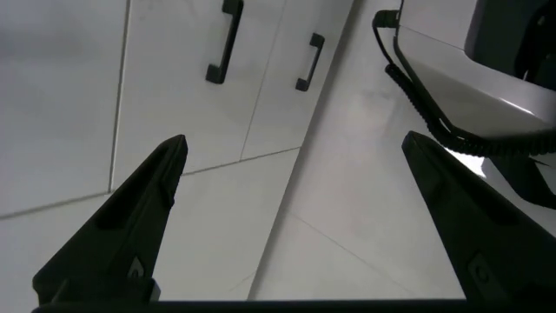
The point at (357, 218) has a depth from the camera of 70.0 centimetres.
The distance between the camera and the point at (160, 129) comes out to 31.6 centimetres.
From the viewpoint of this photo, the point at (97, 70) is 24.4 centimetres away.
The point at (241, 96) has a depth from the camera of 38.7 centimetres.
From the viewpoint of this photo, the point at (15, 274) is 26.9 centimetres away.
The range from the camera to the point at (75, 95) is 24.0 centimetres.
Relative to the camera, the point at (418, 149) sits at a depth of 11.5 centimetres.
